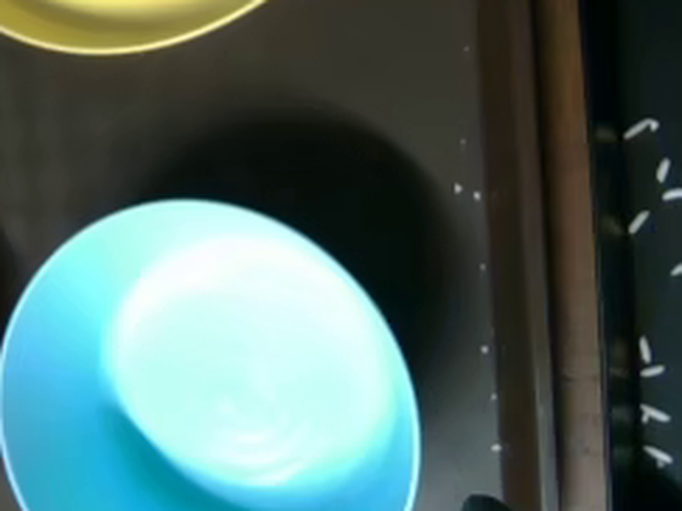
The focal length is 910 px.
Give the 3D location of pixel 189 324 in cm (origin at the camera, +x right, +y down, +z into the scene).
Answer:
(-4.6, 2.1, 27.6)

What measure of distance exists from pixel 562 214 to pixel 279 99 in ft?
0.279

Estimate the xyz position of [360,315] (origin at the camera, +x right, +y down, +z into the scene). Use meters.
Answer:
(0.004, 0.016, 0.251)

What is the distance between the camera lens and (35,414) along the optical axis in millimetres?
258

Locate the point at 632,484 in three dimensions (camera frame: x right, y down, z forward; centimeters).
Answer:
(7.5, 6.1, 26.5)

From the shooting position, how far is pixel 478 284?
26.8 cm

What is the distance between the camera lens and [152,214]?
24.5 centimetres

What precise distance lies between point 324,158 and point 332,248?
0.088 ft

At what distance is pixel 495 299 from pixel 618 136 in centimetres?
5.3

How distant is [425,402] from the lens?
27.4cm

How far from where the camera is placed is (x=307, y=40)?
273 millimetres

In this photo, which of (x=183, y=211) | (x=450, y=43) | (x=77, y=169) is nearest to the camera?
(x=183, y=211)

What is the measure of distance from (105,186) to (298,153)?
0.215 ft

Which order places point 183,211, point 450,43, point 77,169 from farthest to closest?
point 77,169 > point 450,43 > point 183,211

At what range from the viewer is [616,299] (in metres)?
0.261

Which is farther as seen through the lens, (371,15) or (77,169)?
(77,169)

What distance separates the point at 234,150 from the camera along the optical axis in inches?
11.02

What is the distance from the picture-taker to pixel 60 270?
0.823 feet

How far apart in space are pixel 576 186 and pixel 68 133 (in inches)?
6.09

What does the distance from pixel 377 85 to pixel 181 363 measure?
0.333 feet

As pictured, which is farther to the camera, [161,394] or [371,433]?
[161,394]

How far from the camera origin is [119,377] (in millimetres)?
282
